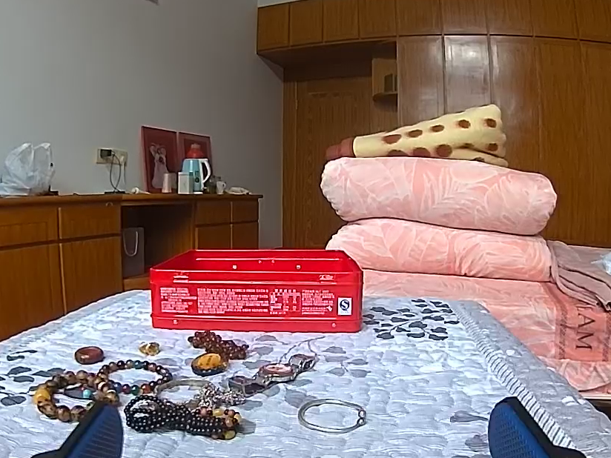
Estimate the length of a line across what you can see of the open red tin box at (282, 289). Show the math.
Actual size ≈ 24.0 cm
Edges: (149, 287), (361, 291)
Apparent size = sqrt((361 - 149)^2 + (291 - 287)^2) = 212 px
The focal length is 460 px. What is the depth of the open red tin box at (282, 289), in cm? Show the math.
Depth = focal length * actual size / apparent size = 460 * 24.0 / 212 = 52.1 cm
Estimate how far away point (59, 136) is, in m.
2.135
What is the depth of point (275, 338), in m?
0.481
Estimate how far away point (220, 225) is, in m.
2.876
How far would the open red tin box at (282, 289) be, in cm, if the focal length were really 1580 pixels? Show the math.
Depth = focal length * actual size / apparent size = 1580 * 24.0 / 212 = 178.9 cm
